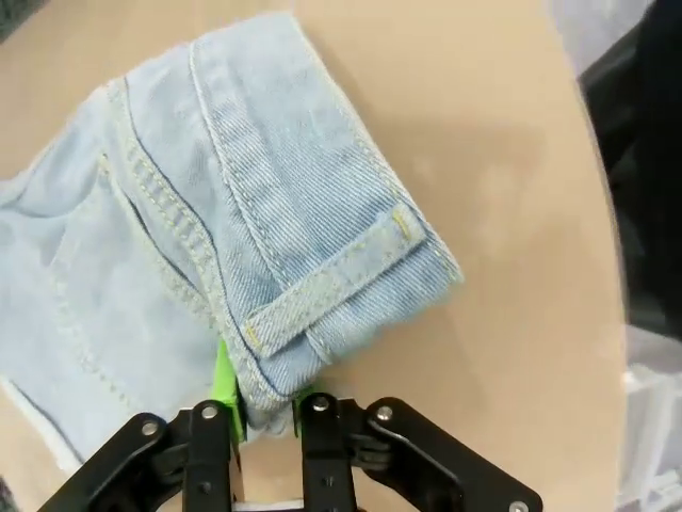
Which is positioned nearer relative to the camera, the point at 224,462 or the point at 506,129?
the point at 224,462

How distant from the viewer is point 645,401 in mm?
923

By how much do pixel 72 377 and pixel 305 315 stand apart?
189 millimetres

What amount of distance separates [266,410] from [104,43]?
0.24 m

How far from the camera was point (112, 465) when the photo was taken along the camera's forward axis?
75mm

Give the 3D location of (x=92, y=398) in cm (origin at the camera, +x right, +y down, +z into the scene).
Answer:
(-15.5, 8.3, 19.4)

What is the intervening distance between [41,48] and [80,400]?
10.16 inches

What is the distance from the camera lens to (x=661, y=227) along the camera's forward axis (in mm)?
244

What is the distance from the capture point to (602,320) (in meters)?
0.17

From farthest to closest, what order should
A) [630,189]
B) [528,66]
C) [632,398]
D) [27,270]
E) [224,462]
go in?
[632,398] → [630,189] → [27,270] → [528,66] → [224,462]

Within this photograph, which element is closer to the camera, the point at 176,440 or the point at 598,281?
the point at 176,440

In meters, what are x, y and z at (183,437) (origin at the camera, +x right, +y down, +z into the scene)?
(-0.043, 0.047, 0.092)

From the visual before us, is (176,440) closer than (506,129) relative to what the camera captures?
Yes

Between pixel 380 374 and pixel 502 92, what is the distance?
0.15 meters

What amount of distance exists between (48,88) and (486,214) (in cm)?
29.6

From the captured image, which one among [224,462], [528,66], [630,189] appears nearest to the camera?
[224,462]

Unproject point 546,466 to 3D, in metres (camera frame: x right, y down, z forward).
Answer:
(0.125, 0.124, 0.191)

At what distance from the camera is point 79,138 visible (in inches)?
6.40

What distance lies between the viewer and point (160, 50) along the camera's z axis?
0.18 meters

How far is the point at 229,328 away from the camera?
0.364 ft

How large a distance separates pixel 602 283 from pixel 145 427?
21.1cm

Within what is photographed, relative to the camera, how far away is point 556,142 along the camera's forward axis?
16.4 cm

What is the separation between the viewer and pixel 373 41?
0.17 meters
